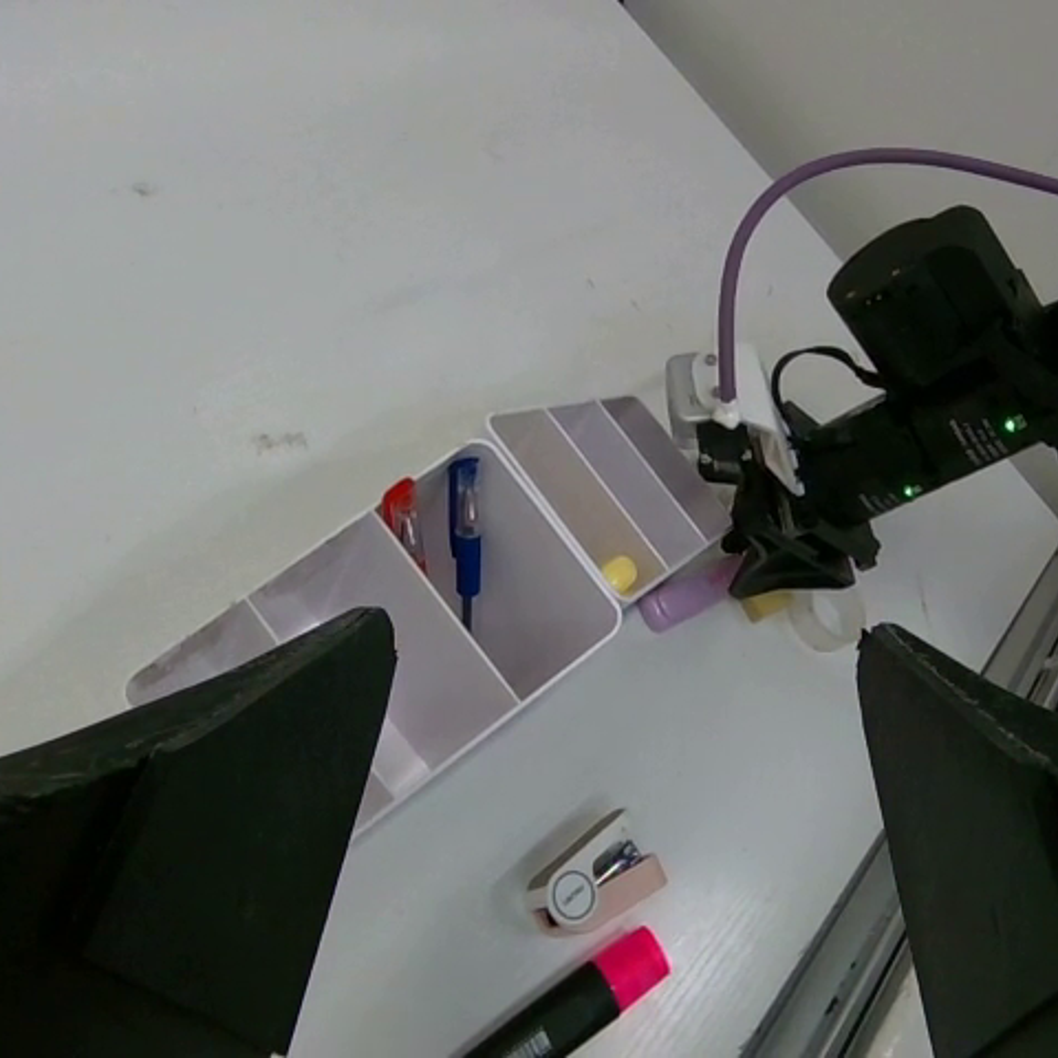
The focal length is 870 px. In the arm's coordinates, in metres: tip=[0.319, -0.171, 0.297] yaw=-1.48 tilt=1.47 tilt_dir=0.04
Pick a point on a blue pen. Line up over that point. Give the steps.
Blue pen: at (466, 541)
Spot straight below the gripper: (312, 900)
Gap right in the image ≈ 0.015 m
Gap up in the image ≈ 0.126 m
Image right, in the arm's axes = (cos(yaw), sin(yaw)) = (cos(-1.48), sin(-1.48)) = (0.091, -0.996)
Image up, in the arm's axes = (-sin(yaw), cos(yaw)) = (0.996, 0.091)
Move = gap right × image right + gap up × image up = 0.015 × (0.091, -0.996) + 0.126 × (0.996, 0.091) = (0.127, -0.003) m
Goal = tip + move = (0.319, -0.171) + (0.127, -0.003) = (0.446, -0.174) m
Length of the move = √(0.127² + (-0.003)²) = 0.127 m
Lined up before the move (within 0.02 m)? 0.127 ≥ 0.02, so no
